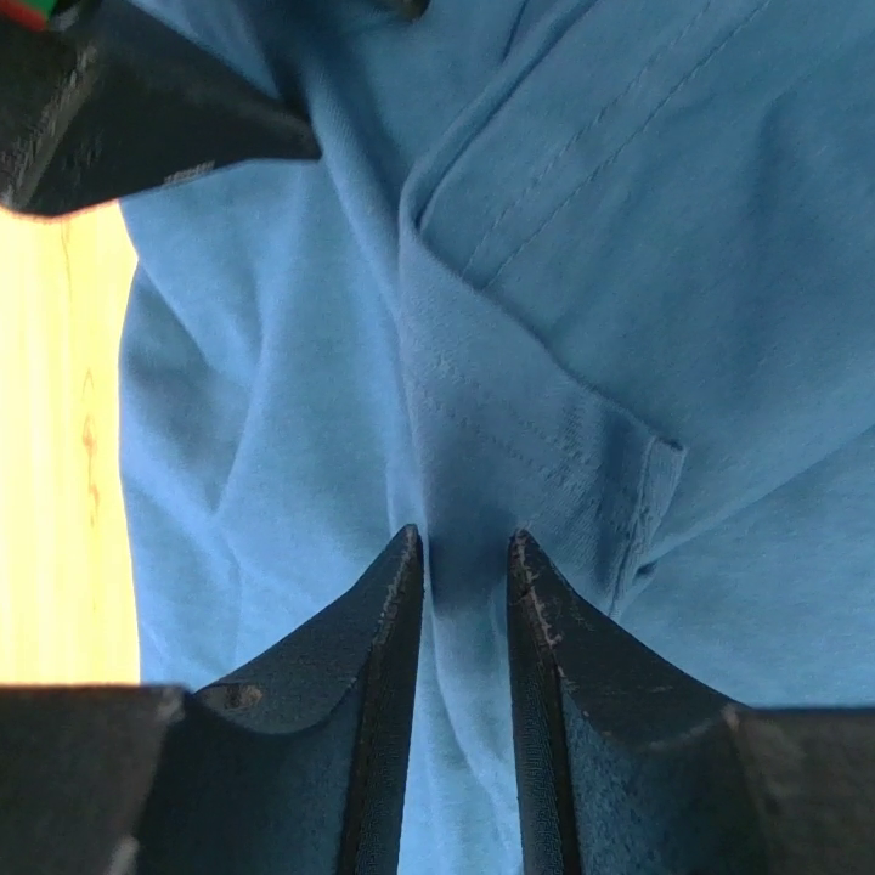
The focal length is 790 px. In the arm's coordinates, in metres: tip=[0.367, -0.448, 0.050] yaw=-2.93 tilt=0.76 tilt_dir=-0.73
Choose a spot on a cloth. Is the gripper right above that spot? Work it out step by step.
Cloth: pixel (724, 289)
Going straight down, the gripper lands at: (464, 546)
Error right in the image ≈ 0.038 m
Error up in the image ≈ 0.047 m
Image right, in the arm's axes = (cos(yaw), sin(yaw)) = (cos(-2.93), sin(-2.93)) = (-0.978, -0.210)
Image up, in the arm's axes = (-sin(yaw), cos(yaw)) = (0.210, -0.978)
Move = error right * image right + error up * image up = 0.038 * (-0.978, -0.210) + 0.047 * (0.210, -0.978) = (-0.027, -0.054) m
Goal = tip + move = (0.367, -0.448) + (-0.027, -0.054) = (0.340, -0.502) m
Distance to move = sqrt((-0.027)^2 + (-0.054)^2) = 0.060 m
Lined up (within 0.02 m)? 0.060 >= 0.02, so no
